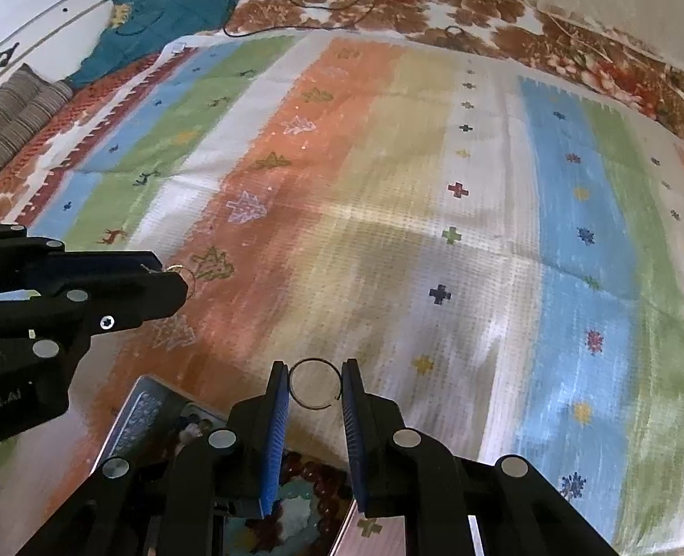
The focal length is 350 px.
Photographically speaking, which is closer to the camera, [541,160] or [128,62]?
[541,160]

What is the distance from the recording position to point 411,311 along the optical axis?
10.11 inches

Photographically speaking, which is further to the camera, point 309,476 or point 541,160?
point 541,160

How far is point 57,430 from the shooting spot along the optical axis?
0.658 ft

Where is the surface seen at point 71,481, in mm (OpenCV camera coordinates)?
(-212, 161, 179)

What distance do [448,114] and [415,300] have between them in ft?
0.855

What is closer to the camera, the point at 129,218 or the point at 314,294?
the point at 314,294

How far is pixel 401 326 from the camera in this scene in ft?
0.825

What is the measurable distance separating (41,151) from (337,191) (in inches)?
23.86

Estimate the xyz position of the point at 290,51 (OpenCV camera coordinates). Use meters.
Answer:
(-0.080, -0.382, 0.497)

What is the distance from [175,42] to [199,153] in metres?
0.491

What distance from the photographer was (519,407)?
0.213m

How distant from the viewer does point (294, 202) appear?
1.052 feet

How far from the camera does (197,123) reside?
405mm

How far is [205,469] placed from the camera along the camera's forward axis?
2.49 inches

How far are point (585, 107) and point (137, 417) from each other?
0.679 meters

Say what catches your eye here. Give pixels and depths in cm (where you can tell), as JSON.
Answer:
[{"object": "thin dark hoop", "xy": [316, 383]}, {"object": "shiny metal tray", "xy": [139, 419], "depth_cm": 17.4}]

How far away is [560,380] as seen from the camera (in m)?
0.220
